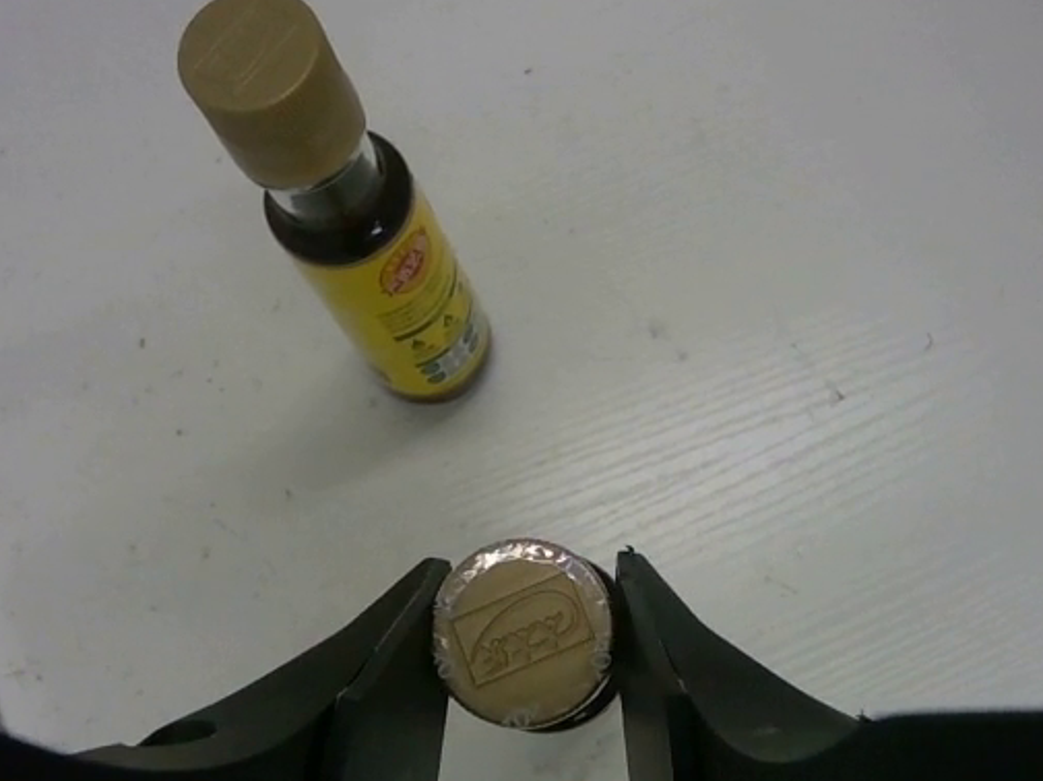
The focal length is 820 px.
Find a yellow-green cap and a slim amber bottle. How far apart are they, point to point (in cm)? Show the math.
Yellow-green cap: pixel (265, 81), depth ≈ 14.7 cm
Slim amber bottle: pixel (348, 211), depth ≈ 18.2 cm
Offset in the image plane ≈ 1.4 cm
Depth offset = 18.2 - 14.7 = 3.5 cm
Total distance = sqrt(offset in the image plane^2 + depth offset^2) = sqrt(1.4^2 + 3.5^2) = 3.8 cm
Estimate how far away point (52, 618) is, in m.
0.282
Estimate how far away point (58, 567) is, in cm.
28.6
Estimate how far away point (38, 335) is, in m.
0.308
